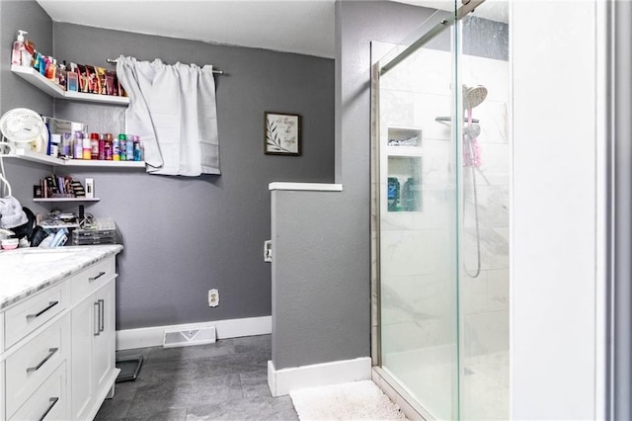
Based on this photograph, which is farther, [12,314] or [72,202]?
[72,202]

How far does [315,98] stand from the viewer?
2.99 meters

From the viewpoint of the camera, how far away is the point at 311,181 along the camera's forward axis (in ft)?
9.78

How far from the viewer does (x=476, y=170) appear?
1.46m

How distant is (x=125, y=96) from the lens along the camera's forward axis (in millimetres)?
2475

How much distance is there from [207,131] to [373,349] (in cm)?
200

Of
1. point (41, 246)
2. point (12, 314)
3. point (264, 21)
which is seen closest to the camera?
point (12, 314)

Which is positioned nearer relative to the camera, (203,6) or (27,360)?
(27,360)

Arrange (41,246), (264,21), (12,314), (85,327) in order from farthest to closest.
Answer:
(264,21), (41,246), (85,327), (12,314)

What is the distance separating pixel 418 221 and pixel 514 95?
1.27m

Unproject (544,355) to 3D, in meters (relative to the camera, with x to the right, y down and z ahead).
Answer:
(0.33, 0.21, 0.48)

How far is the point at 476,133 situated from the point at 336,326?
1311 millimetres

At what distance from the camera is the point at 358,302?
2.08m

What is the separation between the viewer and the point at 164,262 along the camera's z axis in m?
2.64

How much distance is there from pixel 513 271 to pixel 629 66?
0.31m

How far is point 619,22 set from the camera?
397 millimetres

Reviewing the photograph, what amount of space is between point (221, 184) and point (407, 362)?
1889 mm

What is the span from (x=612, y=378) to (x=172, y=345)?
273cm

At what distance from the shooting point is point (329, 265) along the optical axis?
79.8 inches

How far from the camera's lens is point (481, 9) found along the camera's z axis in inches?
56.0

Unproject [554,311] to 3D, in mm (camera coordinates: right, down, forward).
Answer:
(329, 139, 466)

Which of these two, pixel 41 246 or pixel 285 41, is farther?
pixel 285 41

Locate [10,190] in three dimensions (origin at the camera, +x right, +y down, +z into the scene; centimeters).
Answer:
(-166, -11, 184)
